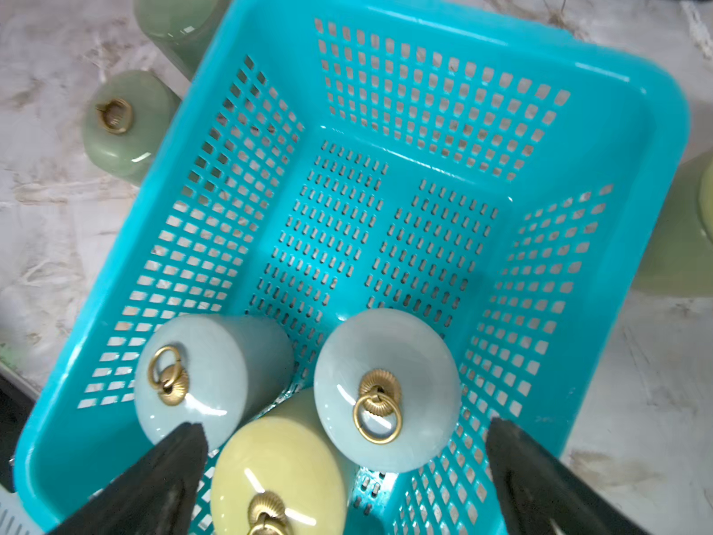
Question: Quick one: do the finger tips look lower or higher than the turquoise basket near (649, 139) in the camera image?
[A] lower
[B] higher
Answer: A

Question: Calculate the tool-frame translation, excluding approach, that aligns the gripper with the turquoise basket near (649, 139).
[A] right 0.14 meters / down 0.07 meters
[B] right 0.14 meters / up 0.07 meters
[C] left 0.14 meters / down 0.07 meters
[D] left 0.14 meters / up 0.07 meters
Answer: B

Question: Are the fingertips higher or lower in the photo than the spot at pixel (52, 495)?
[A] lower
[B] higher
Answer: B

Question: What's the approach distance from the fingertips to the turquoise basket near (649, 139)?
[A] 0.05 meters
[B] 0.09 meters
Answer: B

